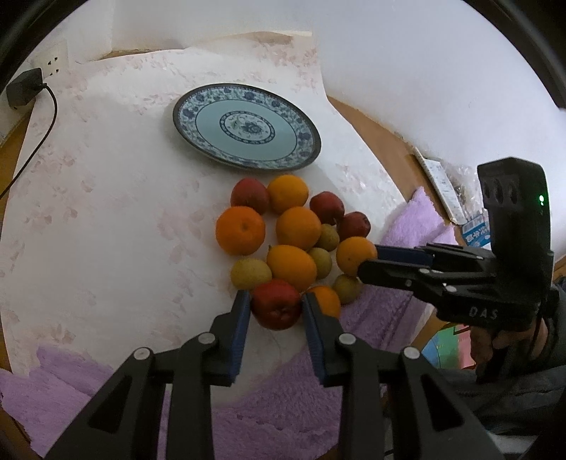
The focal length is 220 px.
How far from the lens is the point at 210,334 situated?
7.9 cm

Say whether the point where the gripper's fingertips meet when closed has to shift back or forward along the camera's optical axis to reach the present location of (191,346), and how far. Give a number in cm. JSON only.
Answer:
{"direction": "back", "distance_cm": 5.9}

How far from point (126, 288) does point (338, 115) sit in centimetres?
42.0

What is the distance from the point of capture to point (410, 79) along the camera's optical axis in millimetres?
306

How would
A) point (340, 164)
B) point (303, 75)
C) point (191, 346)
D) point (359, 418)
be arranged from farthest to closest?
1. point (303, 75)
2. point (340, 164)
3. point (191, 346)
4. point (359, 418)

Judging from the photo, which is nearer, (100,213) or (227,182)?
(100,213)

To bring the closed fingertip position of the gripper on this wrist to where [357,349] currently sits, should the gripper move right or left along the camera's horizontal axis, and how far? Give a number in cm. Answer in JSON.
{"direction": "right", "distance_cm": 3.1}

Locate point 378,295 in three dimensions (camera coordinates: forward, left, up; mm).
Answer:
(188, -101, -53)

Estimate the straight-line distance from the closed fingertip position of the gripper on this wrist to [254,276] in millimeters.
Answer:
20

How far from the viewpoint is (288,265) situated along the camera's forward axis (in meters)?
0.148

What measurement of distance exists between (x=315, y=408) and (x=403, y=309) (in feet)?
0.437

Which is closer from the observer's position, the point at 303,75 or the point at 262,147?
the point at 262,147

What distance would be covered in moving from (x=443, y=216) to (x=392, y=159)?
6.85 inches

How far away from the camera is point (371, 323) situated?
16.9 centimetres

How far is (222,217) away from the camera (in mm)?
149

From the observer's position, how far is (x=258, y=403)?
0.116 m

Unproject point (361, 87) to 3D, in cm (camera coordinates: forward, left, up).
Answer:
(36.2, -19.3, 33.8)

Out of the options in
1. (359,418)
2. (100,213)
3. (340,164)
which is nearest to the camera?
(359,418)

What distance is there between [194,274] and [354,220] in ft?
0.470

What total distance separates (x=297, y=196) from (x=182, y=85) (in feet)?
0.842

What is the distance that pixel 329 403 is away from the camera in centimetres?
11.8

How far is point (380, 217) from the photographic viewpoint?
10.25 inches

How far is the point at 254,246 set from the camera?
15.1 cm

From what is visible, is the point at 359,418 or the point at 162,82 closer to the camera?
the point at 359,418

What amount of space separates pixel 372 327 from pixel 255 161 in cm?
19.3

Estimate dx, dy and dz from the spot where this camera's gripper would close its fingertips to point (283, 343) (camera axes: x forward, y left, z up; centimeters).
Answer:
(1.9, -0.7, -4.2)

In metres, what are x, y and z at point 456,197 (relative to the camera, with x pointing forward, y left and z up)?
(0.436, -0.509, 0.121)
